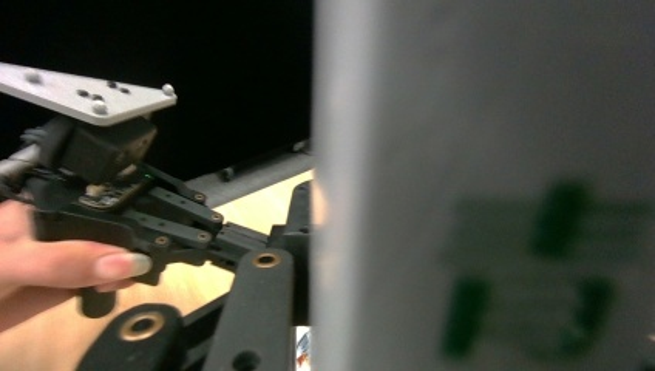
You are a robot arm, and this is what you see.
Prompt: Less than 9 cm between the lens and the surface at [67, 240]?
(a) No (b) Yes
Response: a

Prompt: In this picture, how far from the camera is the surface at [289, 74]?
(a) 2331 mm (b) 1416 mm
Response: b

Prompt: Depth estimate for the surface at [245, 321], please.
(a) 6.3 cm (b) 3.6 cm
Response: a

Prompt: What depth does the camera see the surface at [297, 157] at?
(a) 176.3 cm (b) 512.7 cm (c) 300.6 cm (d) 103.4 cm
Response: a

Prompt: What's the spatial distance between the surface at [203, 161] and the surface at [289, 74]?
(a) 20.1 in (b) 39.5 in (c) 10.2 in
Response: a

